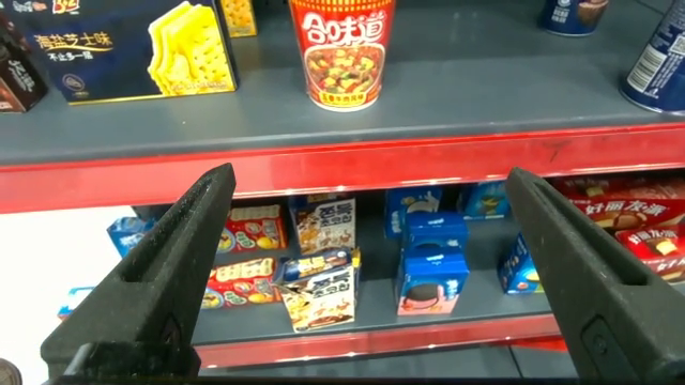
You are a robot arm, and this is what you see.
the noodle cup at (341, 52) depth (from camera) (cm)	27.3
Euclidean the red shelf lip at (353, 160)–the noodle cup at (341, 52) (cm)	8.4
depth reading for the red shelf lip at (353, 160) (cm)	29.7
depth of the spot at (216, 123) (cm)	30.8
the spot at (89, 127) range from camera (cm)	30.9
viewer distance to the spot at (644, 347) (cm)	7.0
